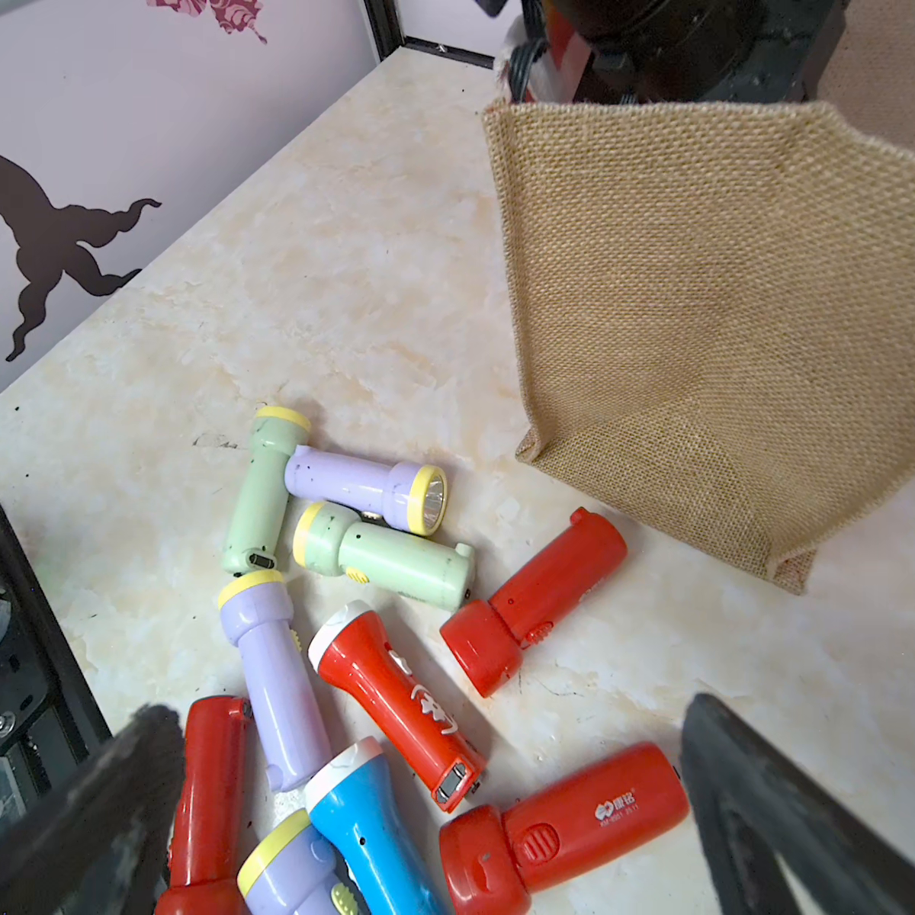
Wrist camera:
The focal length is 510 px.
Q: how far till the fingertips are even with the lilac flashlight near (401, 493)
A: 23.1cm
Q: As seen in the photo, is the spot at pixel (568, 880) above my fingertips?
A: no
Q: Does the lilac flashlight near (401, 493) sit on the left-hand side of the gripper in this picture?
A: yes
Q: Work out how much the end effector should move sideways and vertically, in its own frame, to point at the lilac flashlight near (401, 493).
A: left by 2.2cm, then down by 9.6cm
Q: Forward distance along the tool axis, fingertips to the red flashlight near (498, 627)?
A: 15.8cm
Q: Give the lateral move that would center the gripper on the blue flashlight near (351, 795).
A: left by 4.3cm
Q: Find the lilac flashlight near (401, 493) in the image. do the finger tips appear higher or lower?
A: lower
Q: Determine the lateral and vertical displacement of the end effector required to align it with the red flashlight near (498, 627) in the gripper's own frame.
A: right by 3.7cm, then down by 13.4cm
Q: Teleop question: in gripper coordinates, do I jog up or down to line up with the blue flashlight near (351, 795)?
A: down
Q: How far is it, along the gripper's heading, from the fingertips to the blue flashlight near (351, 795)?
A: 10.1cm
